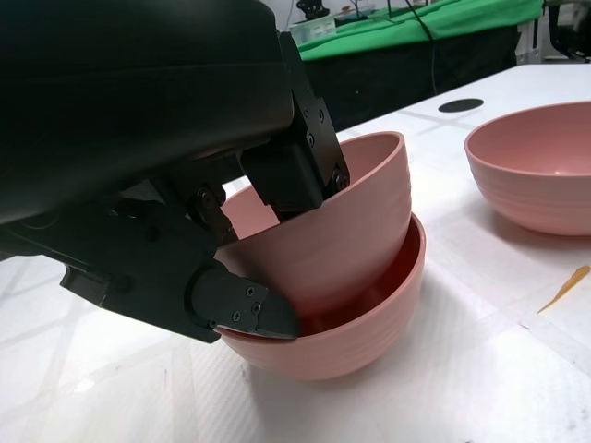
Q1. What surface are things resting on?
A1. A white tabletop

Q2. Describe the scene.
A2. A black robot gripper is pinching the rim of a pink bowl, which is tilted inside another pink bowl on a white table. A third pink bowl sits to the right, near a small brownish-orange mark. Green fabric and some equipment are visible in the background.

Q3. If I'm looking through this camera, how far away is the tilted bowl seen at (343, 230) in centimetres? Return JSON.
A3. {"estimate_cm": 12.9}

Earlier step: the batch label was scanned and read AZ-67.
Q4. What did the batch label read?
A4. The batch label read AZ-67.

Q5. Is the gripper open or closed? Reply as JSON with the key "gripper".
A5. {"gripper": "closed"}

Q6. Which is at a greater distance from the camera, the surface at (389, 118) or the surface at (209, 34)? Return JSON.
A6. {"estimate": "surface at (389, 118)"}

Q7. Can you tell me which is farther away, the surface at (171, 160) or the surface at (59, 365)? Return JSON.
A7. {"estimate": "surface at (59, 365)"}

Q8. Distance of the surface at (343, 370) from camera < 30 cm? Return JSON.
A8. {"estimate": true}

